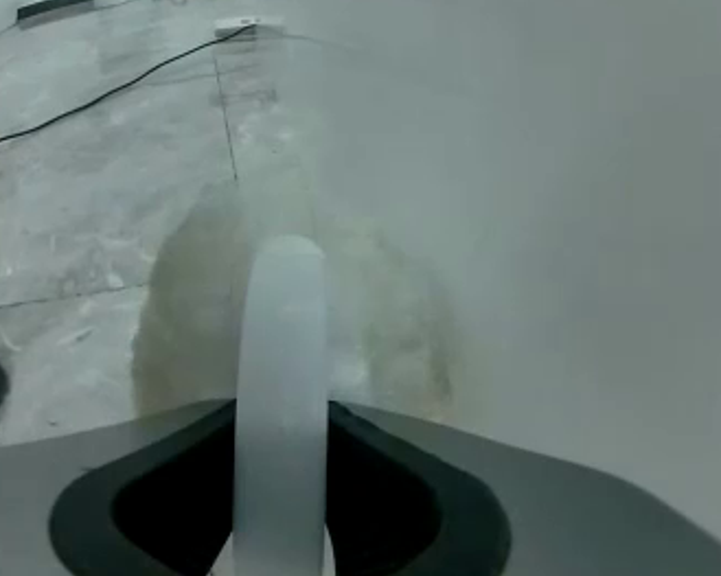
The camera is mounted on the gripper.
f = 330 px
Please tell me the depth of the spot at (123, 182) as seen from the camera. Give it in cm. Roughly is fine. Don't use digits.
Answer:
Thirty-four centimetres
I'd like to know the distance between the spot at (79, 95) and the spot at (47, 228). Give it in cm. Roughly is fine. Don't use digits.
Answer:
Forty-four centimetres
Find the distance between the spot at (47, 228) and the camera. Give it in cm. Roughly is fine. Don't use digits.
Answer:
Twenty-eight centimetres
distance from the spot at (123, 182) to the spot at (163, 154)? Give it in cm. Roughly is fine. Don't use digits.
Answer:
Seven centimetres
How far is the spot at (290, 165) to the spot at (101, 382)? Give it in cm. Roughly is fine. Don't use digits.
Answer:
Thirty-three centimetres
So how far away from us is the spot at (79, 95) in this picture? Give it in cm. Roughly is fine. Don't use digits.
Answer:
Forty-six centimetres
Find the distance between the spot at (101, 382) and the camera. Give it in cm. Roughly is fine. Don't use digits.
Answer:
Twenty-two centimetres
